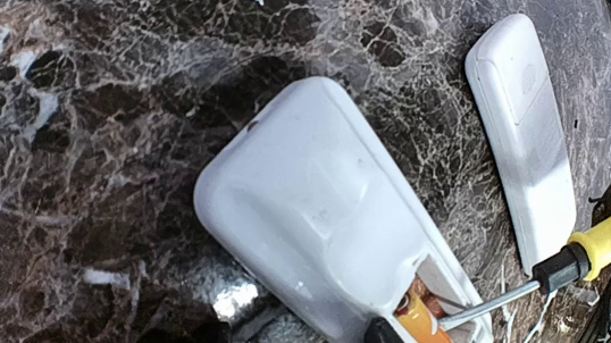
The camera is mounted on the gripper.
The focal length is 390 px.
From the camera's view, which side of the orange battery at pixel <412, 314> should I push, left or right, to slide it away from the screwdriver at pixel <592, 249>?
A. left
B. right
B.
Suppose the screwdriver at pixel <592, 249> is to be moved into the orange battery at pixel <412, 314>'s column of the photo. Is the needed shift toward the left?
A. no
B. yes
B.
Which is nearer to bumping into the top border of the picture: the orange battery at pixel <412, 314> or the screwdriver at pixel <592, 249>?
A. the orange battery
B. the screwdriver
B.
